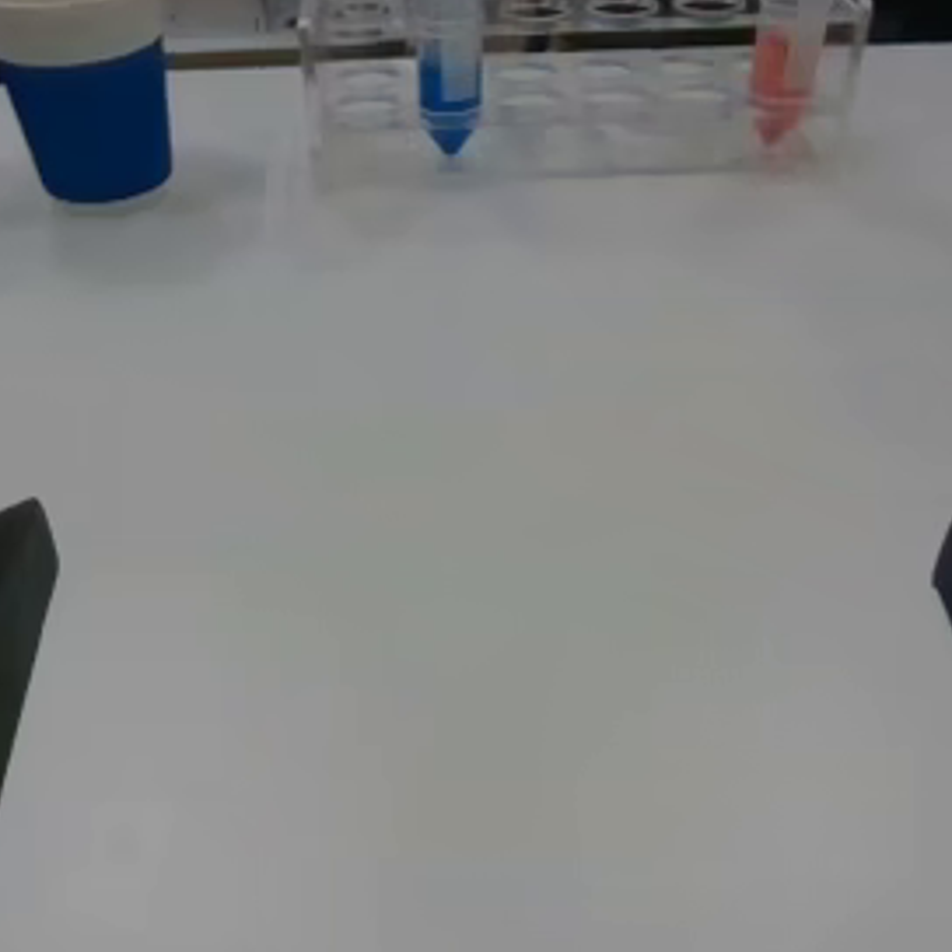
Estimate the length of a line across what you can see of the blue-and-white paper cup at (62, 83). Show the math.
Actual size ≈ 6.2 cm
Opposite edges: (7, 87), (161, 77)
Apparent size = √((161 - 7)² + (87 - 77)²) = 154 px
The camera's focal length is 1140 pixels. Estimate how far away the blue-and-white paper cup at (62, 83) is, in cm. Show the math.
Depth = focal length × actual size / apparent size = 1140 × 6.2 / 154 = 45.9 cm
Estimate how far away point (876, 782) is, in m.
0.264
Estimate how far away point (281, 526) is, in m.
0.340
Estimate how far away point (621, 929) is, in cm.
23.9
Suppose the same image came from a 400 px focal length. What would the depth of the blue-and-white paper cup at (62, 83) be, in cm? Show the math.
Depth = focal length × actual size / apparent size = 400 × 6.2 / 154 = 16.1 cm
